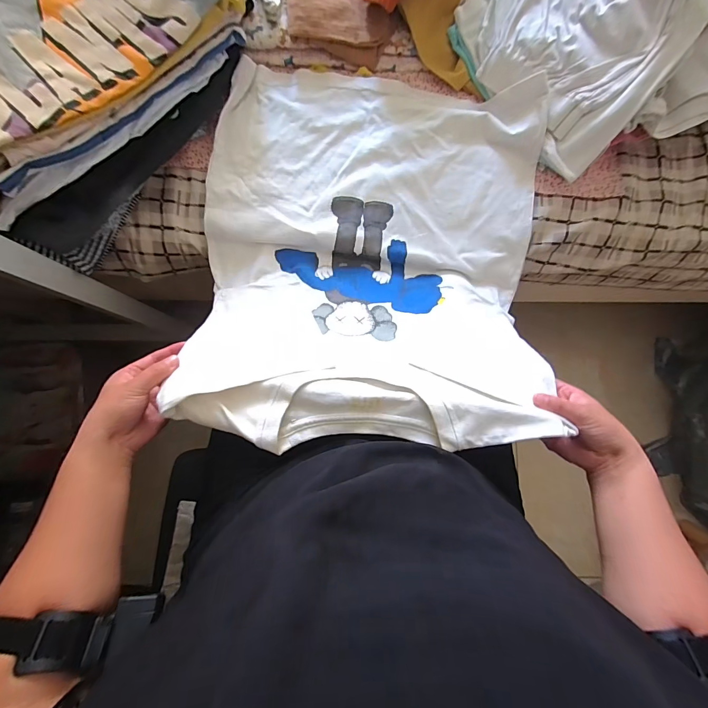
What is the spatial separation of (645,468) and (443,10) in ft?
2.212

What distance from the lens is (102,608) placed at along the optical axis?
287 millimetres

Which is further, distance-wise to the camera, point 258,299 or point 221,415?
point 258,299

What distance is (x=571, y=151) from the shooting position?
20.26 inches

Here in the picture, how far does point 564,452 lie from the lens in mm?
394

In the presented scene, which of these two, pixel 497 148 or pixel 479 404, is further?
pixel 497 148

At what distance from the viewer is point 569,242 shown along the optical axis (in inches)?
21.83

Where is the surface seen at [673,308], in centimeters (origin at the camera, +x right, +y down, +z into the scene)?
(94.3, -13.4, 103.4)

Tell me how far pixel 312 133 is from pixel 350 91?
3.55 inches

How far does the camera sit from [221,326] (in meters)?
0.442

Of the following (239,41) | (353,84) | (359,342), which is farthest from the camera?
(353,84)

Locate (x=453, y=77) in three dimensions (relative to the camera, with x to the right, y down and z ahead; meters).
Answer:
(0.158, -0.435, 0.553)

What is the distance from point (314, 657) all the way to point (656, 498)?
353mm

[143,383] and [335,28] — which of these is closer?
[143,383]

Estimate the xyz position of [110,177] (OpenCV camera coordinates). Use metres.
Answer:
(-0.313, -0.227, 0.451)

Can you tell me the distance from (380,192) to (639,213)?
0.411 metres

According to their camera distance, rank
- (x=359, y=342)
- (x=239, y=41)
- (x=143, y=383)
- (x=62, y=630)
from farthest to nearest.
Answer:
(x=239, y=41) → (x=359, y=342) → (x=143, y=383) → (x=62, y=630)

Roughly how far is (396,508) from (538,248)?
487 millimetres

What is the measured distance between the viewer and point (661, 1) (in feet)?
1.403

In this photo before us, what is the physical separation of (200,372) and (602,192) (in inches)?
25.18

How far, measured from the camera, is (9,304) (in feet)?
2.472

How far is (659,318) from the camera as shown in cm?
107.7

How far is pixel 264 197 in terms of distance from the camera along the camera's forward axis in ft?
1.705
